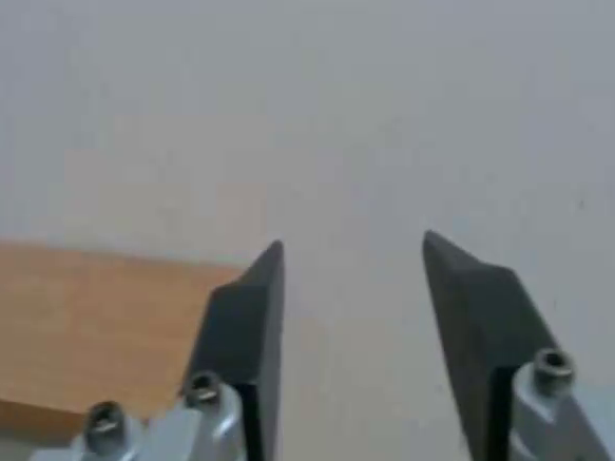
Q: Point <89, 381> and point <78, 174>: how much farther off is the second one (mm)?
A: approx. 321 mm
Q: How far back from the lens is point <364, 243> (mm)?
A: approx. 667 mm
Q: Is point <130, 357> less than 1000 mm from the camera?
A: yes
